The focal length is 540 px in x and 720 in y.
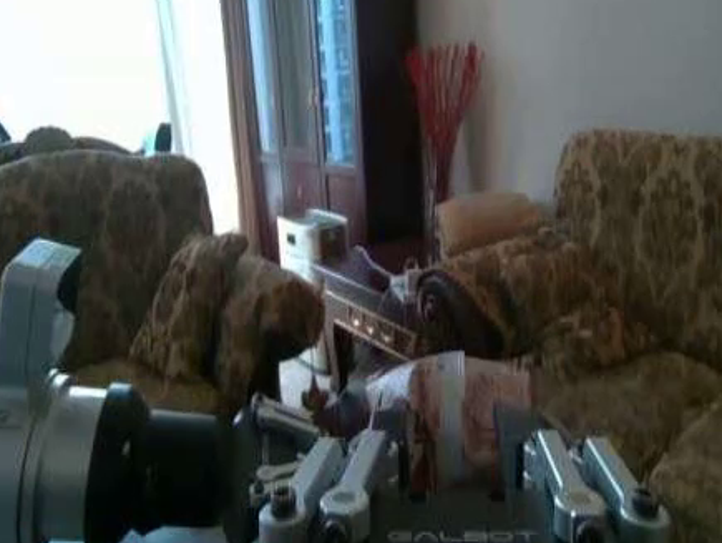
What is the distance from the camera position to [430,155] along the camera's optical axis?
276.8 centimetres

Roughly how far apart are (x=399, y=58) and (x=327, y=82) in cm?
45.2

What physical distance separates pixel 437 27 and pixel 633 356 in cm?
183.2

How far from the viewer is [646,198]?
5.683 feet

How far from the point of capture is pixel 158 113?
4.170 m

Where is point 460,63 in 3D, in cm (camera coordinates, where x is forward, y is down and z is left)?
(275.2, -81.3, -52.3)

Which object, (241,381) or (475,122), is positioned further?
(475,122)

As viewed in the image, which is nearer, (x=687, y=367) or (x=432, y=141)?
(x=687, y=367)

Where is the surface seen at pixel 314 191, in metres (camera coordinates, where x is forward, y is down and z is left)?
(3.472, -0.383, 0.285)

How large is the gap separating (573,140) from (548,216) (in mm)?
488

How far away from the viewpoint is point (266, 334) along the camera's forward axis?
1.743m

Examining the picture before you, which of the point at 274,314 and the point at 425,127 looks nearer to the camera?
the point at 274,314

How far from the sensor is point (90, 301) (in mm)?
1970

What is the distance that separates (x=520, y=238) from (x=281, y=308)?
0.935 metres

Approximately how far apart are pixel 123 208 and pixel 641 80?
79.25 inches

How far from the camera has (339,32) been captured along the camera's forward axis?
9.895ft

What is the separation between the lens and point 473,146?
9.225 ft

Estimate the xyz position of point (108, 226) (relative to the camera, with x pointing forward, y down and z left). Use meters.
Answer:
(2.057, -0.124, 0.910)

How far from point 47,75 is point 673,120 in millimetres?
3817

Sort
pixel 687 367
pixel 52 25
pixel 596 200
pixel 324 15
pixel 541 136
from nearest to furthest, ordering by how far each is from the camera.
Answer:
pixel 687 367
pixel 596 200
pixel 541 136
pixel 324 15
pixel 52 25

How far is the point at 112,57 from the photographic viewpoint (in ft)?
13.077

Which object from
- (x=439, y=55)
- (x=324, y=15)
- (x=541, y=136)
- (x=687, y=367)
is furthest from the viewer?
(x=324, y=15)

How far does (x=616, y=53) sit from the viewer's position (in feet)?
6.779
